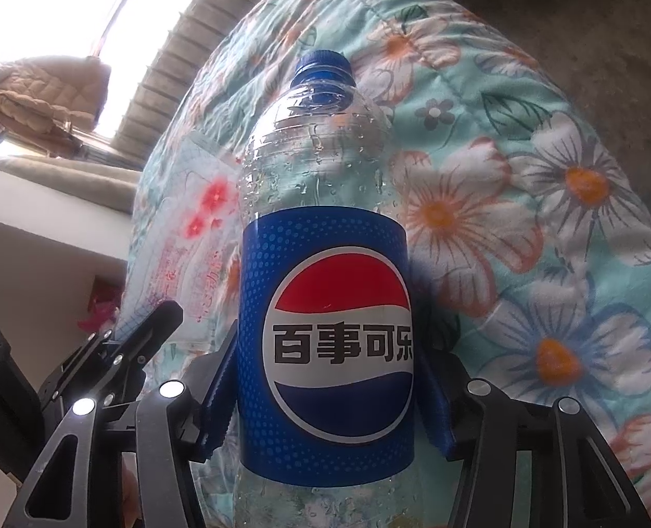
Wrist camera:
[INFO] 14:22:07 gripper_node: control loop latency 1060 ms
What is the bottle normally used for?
Holding a drink

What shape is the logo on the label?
The logo is round, like a circle.

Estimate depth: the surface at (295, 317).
8.9 centimetres

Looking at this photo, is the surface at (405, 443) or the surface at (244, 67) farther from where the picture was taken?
the surface at (244, 67)

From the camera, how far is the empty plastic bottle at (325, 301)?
9.0 centimetres

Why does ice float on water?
Ice floats because it is less dense than liquid water.

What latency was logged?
1060 ms

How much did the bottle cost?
I can't tell the bottle's price from the photo.

